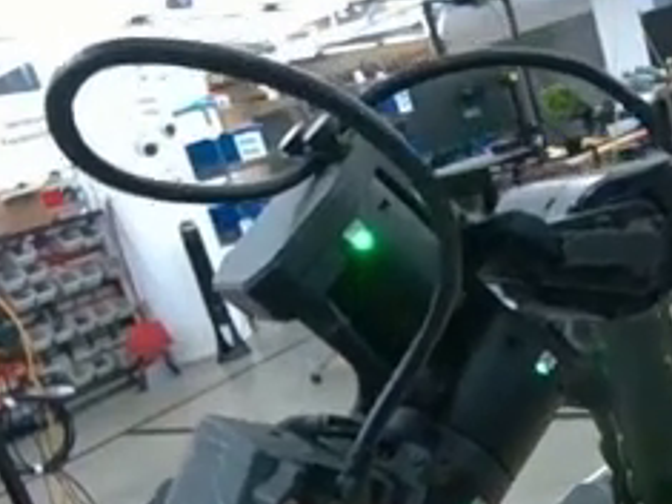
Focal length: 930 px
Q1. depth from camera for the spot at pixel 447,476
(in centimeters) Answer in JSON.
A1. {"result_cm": 31.8}

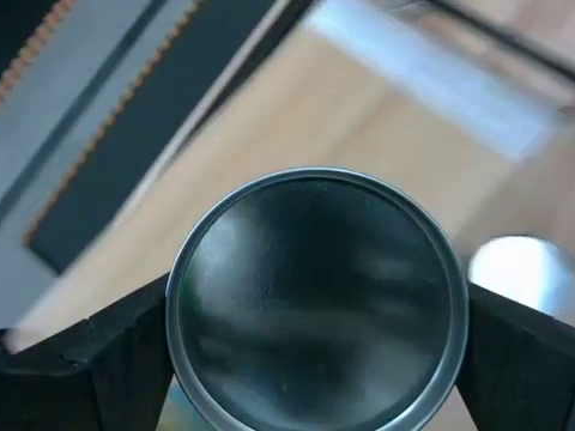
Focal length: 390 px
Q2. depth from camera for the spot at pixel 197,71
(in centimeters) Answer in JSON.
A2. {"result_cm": 149.9}

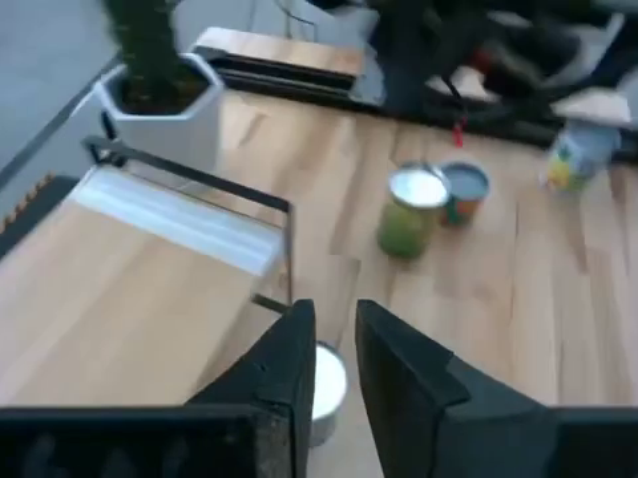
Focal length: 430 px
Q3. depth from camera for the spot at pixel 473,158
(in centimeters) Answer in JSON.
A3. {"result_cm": 64.2}

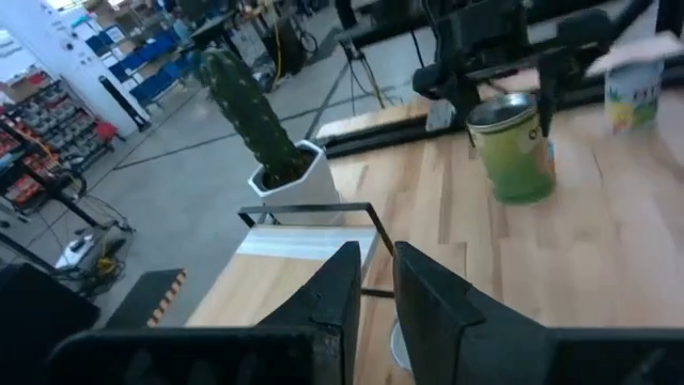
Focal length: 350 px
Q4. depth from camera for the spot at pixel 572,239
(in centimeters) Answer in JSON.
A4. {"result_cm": 43.0}

